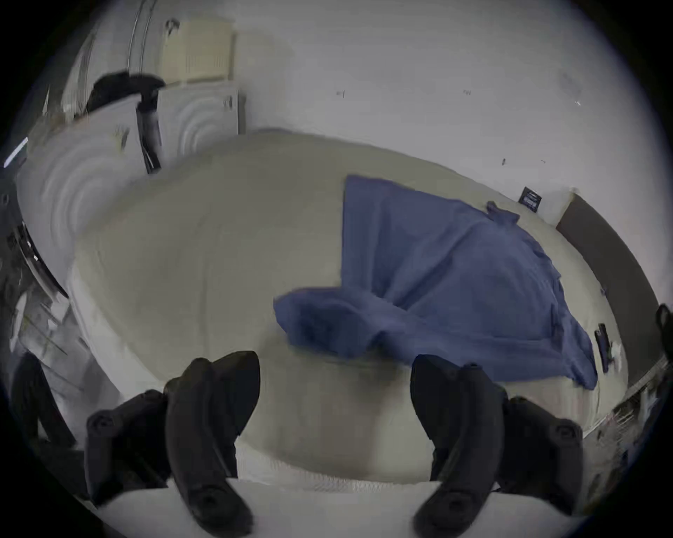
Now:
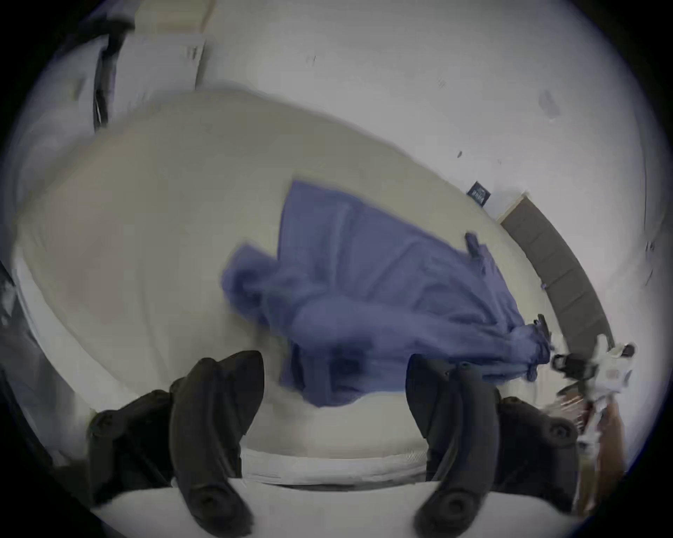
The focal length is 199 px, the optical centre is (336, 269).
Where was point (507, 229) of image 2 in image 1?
[562, 233]
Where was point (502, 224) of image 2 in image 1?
[557, 227]
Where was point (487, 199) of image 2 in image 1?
[539, 204]
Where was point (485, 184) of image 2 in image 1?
[533, 187]
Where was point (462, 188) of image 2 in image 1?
[513, 197]
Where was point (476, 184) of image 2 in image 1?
[526, 189]
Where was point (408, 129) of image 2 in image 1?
[450, 138]
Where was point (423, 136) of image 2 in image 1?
[466, 143]
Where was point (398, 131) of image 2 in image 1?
[441, 141]
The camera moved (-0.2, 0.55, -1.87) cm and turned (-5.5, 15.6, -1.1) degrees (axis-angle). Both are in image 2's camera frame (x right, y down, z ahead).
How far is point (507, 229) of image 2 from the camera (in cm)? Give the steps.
Same point in image 1: (562, 233)
Lens distortion: too large to triangulate
Depth by eye ≈ 103.0 cm
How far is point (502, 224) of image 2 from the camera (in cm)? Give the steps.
Same point in image 1: (557, 227)
Lens distortion: too large to triangulate
Depth by eye ≈ 108.2 cm
